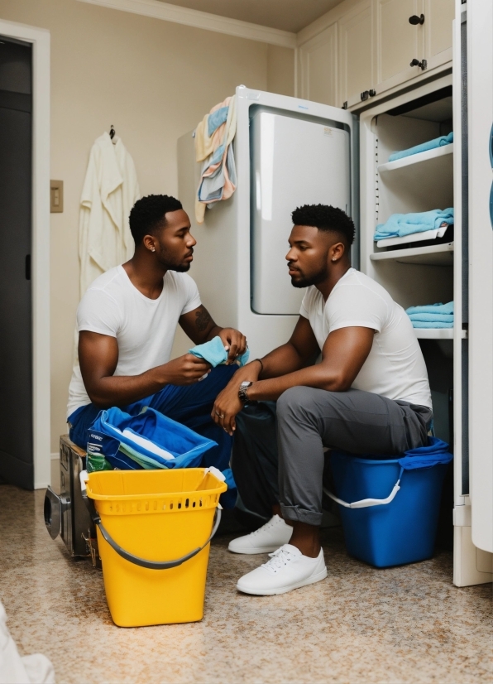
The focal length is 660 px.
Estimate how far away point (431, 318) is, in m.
2.162
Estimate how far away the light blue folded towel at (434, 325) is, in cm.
216.8
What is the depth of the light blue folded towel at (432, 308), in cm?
217.2
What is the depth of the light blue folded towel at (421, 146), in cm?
224.6
